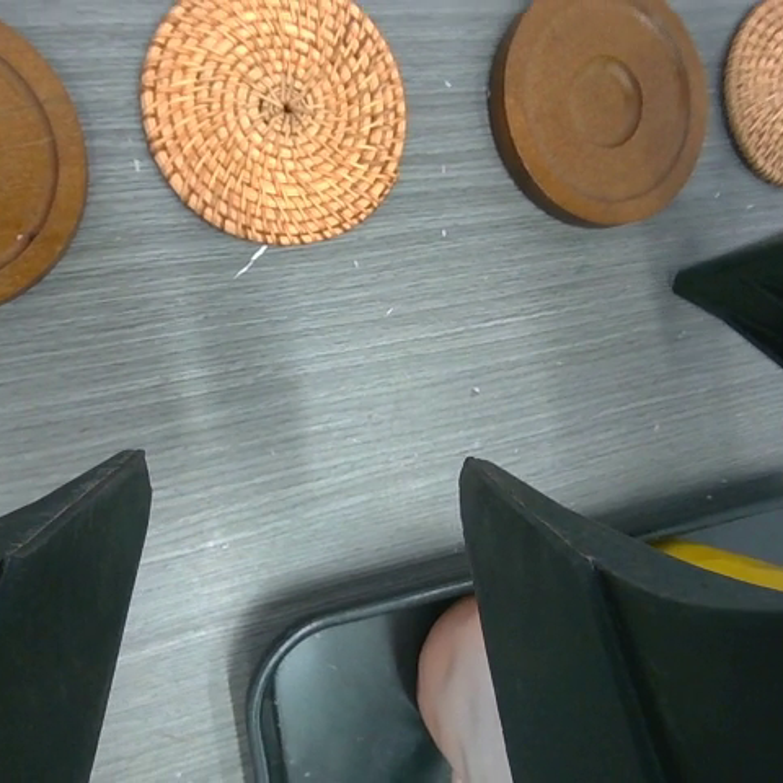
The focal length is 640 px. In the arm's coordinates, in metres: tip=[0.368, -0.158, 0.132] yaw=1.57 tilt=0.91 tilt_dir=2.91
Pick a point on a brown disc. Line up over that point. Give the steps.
Brown disc: pixel (273, 101)
Where the gripper would land: (227, 433)
Gap right in the image ≈ 0.014 m
Gap up in the image ≈ 0.130 m
Image right, in the arm's axes = (cos(yaw), sin(yaw)) = (cos(1.57), sin(1.57)) = (0.001, 1.000)
Image up, in the arm's axes = (-sin(yaw), cos(yaw)) = (-1.000, 0.001)
Move = gap right · image right + gap up · image up = 0.014 · (0.001, 1.000) + 0.130 · (-1.000, 0.001) = (-0.130, 0.014) m
Target = tip + move = (0.368, -0.158) + (-0.130, 0.014) = (0.238, -0.144) m
Distance to move = √((-0.130)² + 0.014²) = 0.131 m
Already lined up (within 0.02 m)? 0.131 ≥ 0.02, so no
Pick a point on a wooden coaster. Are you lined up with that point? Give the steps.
Wooden coaster: pixel (599, 80)
Where the gripper would land: (227, 433)
Gap right in the image ≈ 0.163 m
Gap up in the image ≈ 0.158 m
Image right, in the arm's axes = (cos(yaw), sin(yaw)) = (cos(1.57), sin(1.57)) = (0.001, 1.000)
Image up, in the arm's axes = (-sin(yaw), cos(yaw)) = (-1.000, 0.001)
Move = gap right · image right + gap up · image up = 0.163 · (0.001, 1.000) + 0.158 · (-1.000, 0.001) = (-0.158, 0.163) m
Target = tip + move = (0.368, -0.158) + (-0.158, 0.163) = (0.210, 0.005) m
Distance to move = √((-0.158)² + 0.163²) = 0.227 m
Lined up (within 0.02 m)? 0.227 ≥ 0.02, so no
